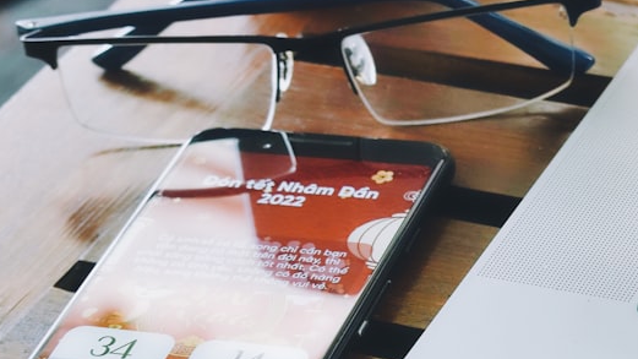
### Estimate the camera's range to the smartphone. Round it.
14 inches

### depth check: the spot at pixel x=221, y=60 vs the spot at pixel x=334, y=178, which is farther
the spot at pixel x=221, y=60

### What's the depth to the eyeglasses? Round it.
16 inches

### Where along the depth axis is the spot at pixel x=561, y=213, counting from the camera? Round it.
14 inches

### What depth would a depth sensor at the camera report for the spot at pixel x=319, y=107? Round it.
17 inches

